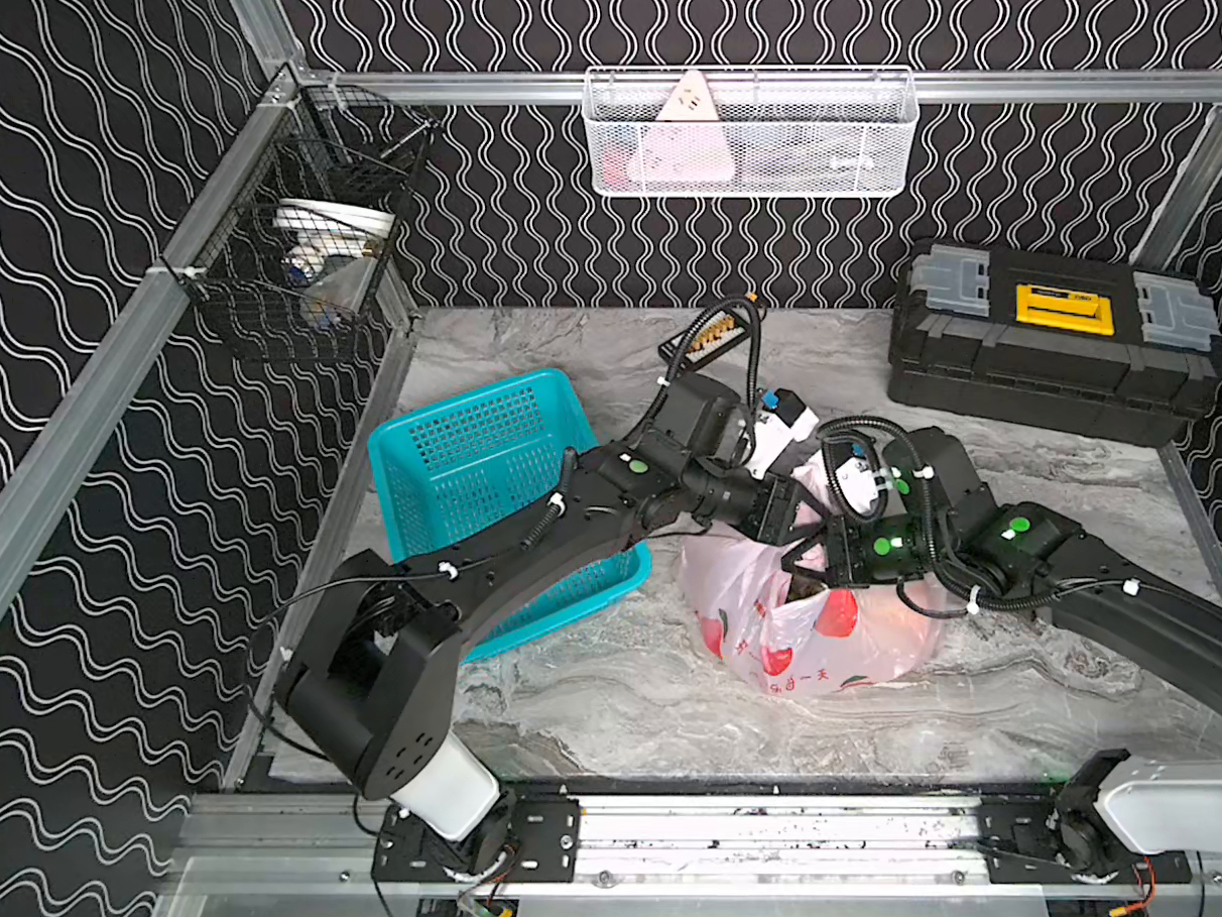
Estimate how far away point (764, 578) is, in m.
0.797
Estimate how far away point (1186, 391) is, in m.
0.955
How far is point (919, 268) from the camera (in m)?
1.045
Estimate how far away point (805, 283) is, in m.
1.239
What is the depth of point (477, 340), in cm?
120.5
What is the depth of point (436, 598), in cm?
46.4
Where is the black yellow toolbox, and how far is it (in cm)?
(1148, 340), 95.5 cm
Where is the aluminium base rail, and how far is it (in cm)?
(686, 843), 76.9 cm
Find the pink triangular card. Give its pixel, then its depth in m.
(663, 152), 0.889 m
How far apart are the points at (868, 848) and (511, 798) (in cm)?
36.5
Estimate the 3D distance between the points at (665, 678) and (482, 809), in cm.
26.8
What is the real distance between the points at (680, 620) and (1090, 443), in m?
0.629
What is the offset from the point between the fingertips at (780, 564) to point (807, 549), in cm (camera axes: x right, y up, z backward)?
2.4, 2.0, 2.2
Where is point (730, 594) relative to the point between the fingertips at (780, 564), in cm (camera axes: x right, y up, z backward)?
-5.2, -4.0, -3.2
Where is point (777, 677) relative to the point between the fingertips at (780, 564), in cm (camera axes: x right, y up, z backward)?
-0.3, -11.8, -0.5
